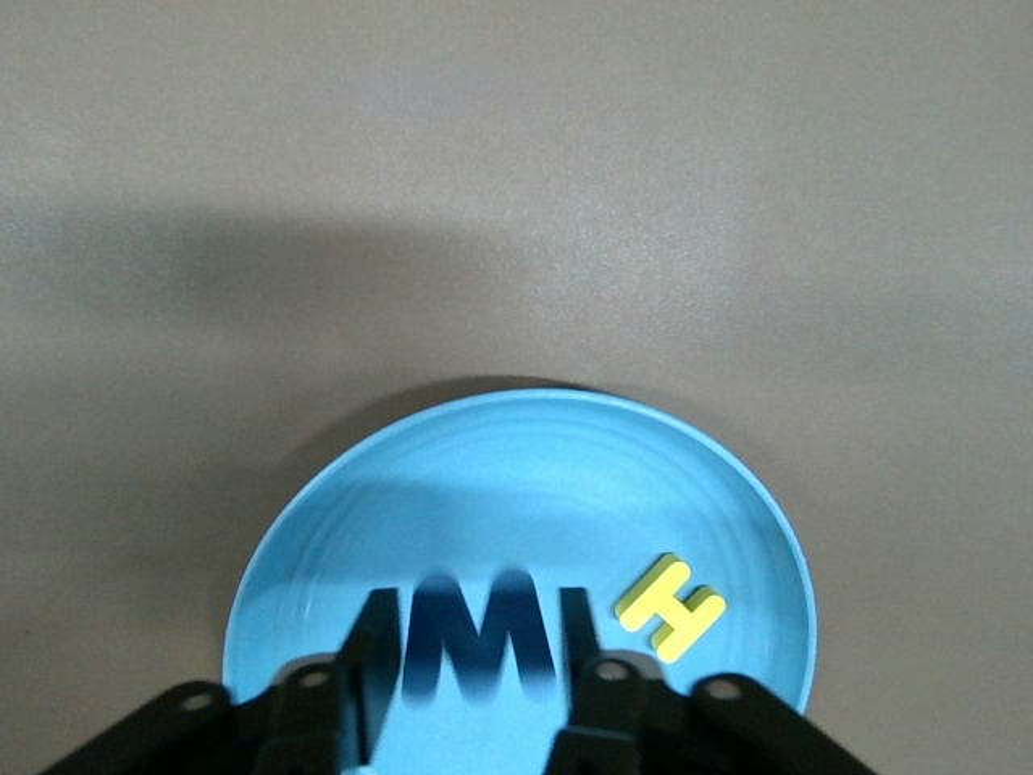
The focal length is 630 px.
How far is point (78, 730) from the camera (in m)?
0.22
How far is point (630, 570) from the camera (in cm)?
22.3
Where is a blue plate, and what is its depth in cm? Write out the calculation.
Pixel: (533, 493)
Edge pixels: (224, 651), (785, 518)
Apparent size = sqrt((785 - 224)^2 + (651 - 518)^2) = 577 px
True size: about 18.3 cm
Distance from the camera = focal length * true size / apparent size = 630 * 18.3 / 577 = 20.0 cm
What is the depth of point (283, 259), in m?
0.20
